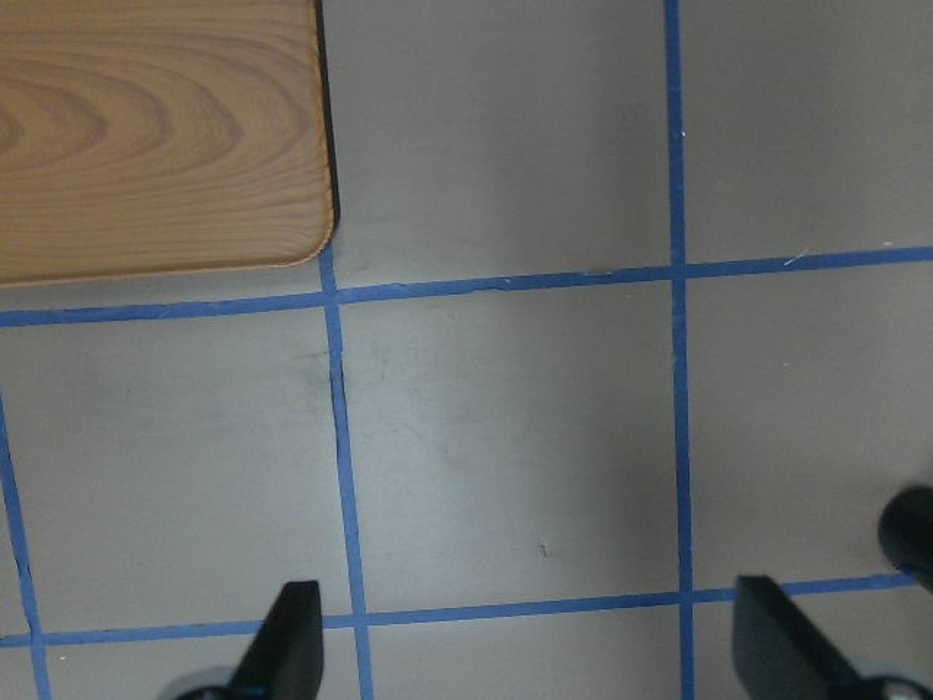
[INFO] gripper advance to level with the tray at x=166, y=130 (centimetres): 30.8
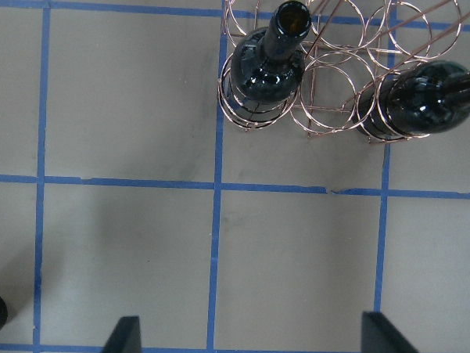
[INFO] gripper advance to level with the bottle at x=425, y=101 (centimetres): 20.0
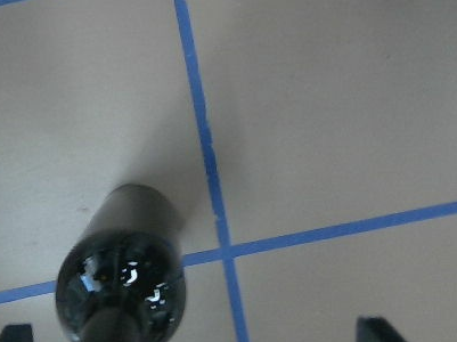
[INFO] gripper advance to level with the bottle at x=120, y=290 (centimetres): 10.0
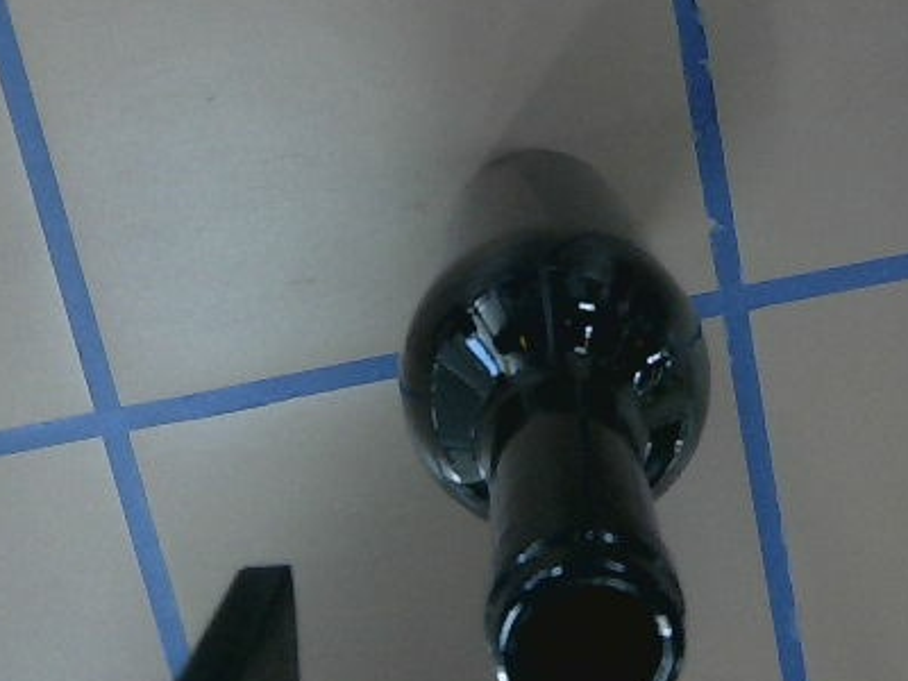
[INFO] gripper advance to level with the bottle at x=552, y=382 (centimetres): 5.5
